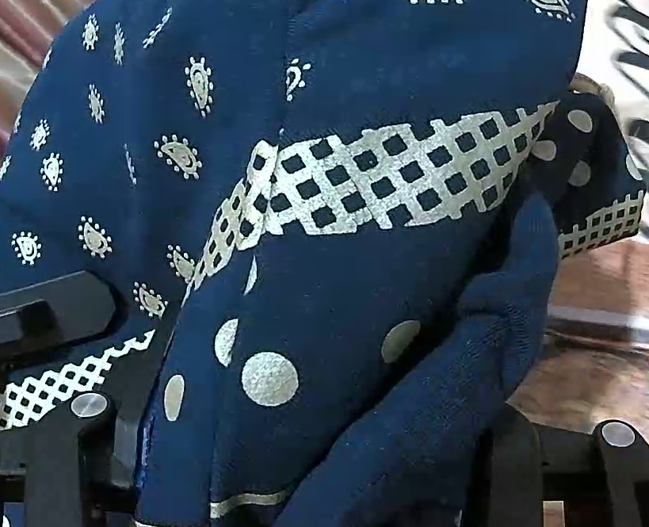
How far away does pixel (437,176) sit from the point where this was shot? Reply in plain English.
The scene depth at pixel (437,176) is 7.1 cm.
How far away does pixel (227,475) sit from the point where this was shot? Reply in plain English.
The scene depth at pixel (227,475) is 6.9 cm.
How far away does pixel (546,231) sit from the point where this was shot? Reply in plain English.
The scene depth at pixel (546,231) is 7.8 cm.
